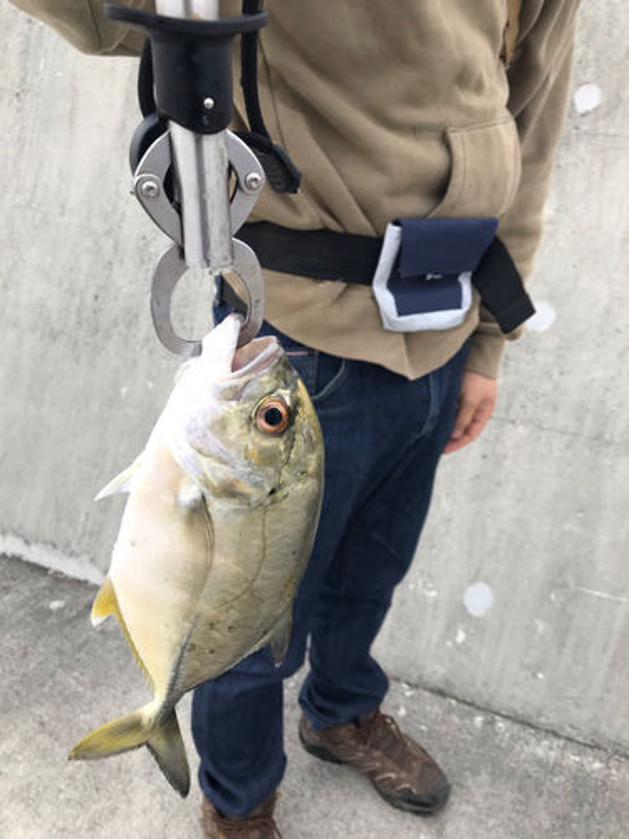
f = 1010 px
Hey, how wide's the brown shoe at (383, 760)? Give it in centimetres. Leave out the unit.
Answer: 9.8
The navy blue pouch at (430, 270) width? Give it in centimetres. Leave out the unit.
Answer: 13.7
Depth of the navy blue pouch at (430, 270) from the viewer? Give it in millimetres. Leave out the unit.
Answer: 1264
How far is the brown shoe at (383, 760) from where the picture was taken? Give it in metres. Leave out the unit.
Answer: 1.711
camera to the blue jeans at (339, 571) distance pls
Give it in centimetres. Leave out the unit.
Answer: 155.3
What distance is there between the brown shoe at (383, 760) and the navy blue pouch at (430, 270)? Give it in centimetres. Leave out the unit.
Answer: 88.4
